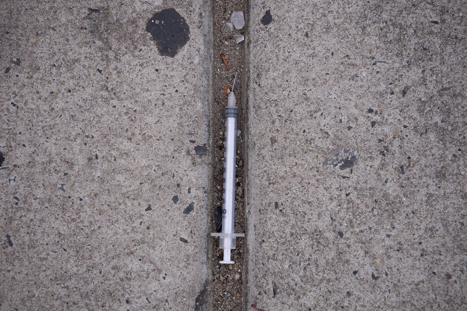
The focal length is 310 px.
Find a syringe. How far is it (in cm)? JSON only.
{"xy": [228, 182], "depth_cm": 18.2}
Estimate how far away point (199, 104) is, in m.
0.19
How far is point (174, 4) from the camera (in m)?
0.19
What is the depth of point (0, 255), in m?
0.18
